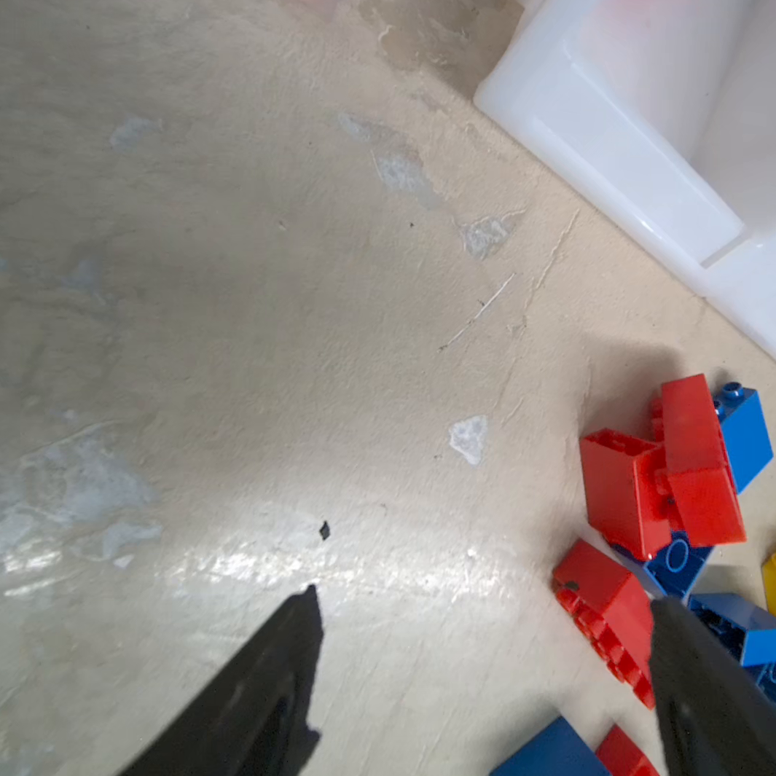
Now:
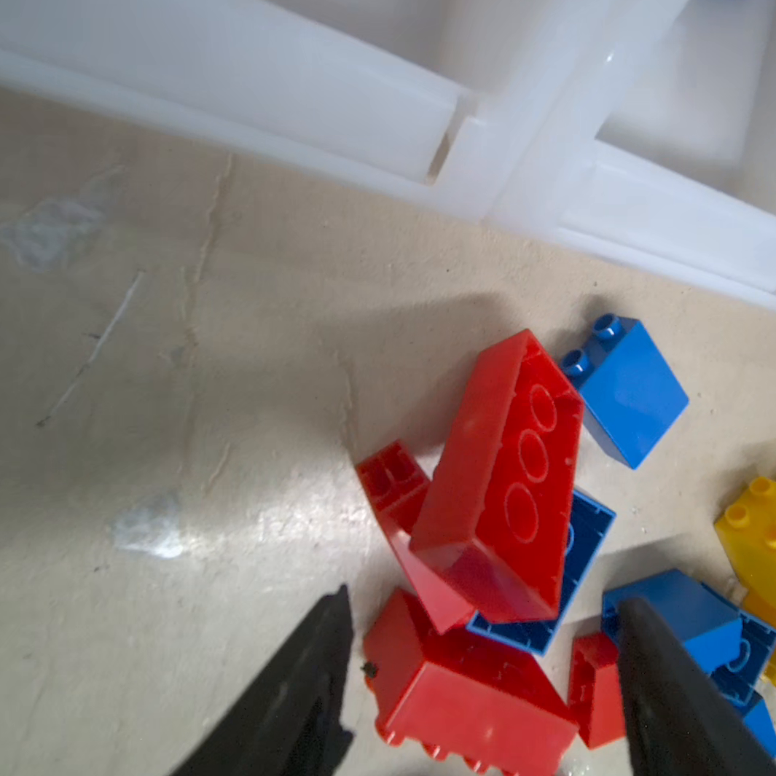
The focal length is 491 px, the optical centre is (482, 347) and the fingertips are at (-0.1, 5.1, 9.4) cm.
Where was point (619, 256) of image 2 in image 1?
[765, 344]
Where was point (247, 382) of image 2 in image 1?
[542, 359]
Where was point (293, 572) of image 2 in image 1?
[530, 500]
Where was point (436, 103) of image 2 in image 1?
[731, 229]
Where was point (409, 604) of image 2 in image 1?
[596, 546]
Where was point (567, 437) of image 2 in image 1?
[720, 450]
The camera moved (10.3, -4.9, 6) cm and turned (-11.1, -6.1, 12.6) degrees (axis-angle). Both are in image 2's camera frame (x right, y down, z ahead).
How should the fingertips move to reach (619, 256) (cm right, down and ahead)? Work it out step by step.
Same point in image 1: (765, 344)
Lens distortion: small
Corrected for the turn = (765, 344) rotated by (11.1, 6.1, -12.6) degrees = (831, 169)
Disparity in x = 831 - 619 = 212 px
Pixels from centre = 831 - 482 = 349 px
Depth = (focal length * move right - pixels from centre * move ahead) / disparity = (491 * 10.3 - 349 * 6) / 212 = (5057.3 - 2094) / 212 = 2963.3 / 212 = 14.0 cm
Right of the camera ~ 3.9 cm
Down from the camera ~ -2.4 cm
Offset = (right, down, depth) - fingertips = (3.9, -2.4, 14.0) - (-0.1, 5.1, 9.4) = (4.0, -7.5, 4.6) cm
Would the fingertips close on that exact spot? no
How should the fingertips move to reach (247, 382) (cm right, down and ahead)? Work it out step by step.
Same point in image 1: (542, 359)
Lens distortion: small
Corrected for the turn = (542, 359) rotated by (11.1, 6.1, -12.6) degrees = (588, 243)
Disparity in x = 588 - 247 = 341 px
Pixels from centre = 588 - 482 = 106 px
Depth = (focal length * move right - pixels from centre * move ahead) / disparity = (491 * 10.3 - 106 * 6) / 341 = (5057.3 - 636) / 341 = 4421.3 / 341 = 13.0 cm
Right of the camera = (x - centre x) * depth / focal length = (247 - 482) * 13.0 / 491 = -6.2 cm
Down from the camera = (y - centre y) * depth / focal length = (382 - 347) * 13.0 / 491 = 0.9 cm
Offset = (right, down, depth) - fingertips = (-6.2, 0.9, 13.0) - (-0.1, 5.1, 9.4) = (-6.1, -4.2, 3.6) cm
Would the fingertips close on that exact spot? no
